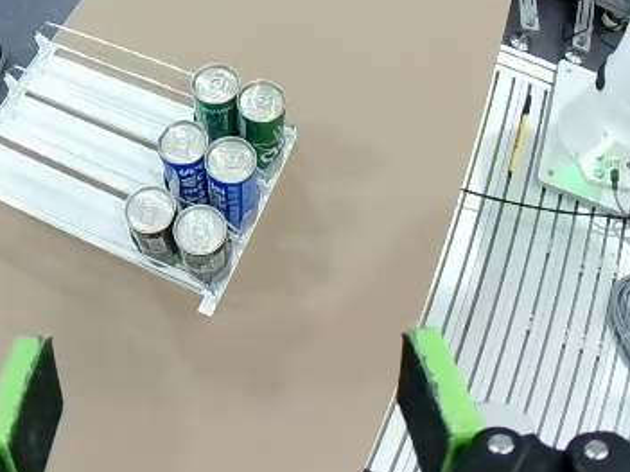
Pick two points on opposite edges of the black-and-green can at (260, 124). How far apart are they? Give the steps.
Actual size ~ 4.6 cm
Edge pixels: (239, 124), (284, 124)
Apparent size = 284 - 239 = 45 px
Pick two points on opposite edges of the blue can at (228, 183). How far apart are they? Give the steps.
Actual size ~ 4.8 cm
Edge pixels: (209, 185), (258, 180)
Apparent size = sqrt((258 - 209)**2 + (185 - 180)**2) = 49 px
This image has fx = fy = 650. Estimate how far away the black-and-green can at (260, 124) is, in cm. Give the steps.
Distance from the camera = focal length * actual size / apparent size = 650 * 4.6 / 45 = 66.4 cm
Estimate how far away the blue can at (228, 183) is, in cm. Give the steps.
Distance from the camera = focal length * actual size / apparent size = 650 * 4.8 / 49 = 63.7 cm
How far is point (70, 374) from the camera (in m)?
0.672
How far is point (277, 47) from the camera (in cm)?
87.3
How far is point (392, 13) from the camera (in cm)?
90.2
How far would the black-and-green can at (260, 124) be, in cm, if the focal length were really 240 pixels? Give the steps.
Distance from the camera = focal length * actual size / apparent size = 240 * 4.6 / 45 = 24.5 cm
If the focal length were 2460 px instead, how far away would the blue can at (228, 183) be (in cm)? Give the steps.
Distance from the camera = focal length * actual size / apparent size = 2460 * 4.8 / 49 = 241.0 cm
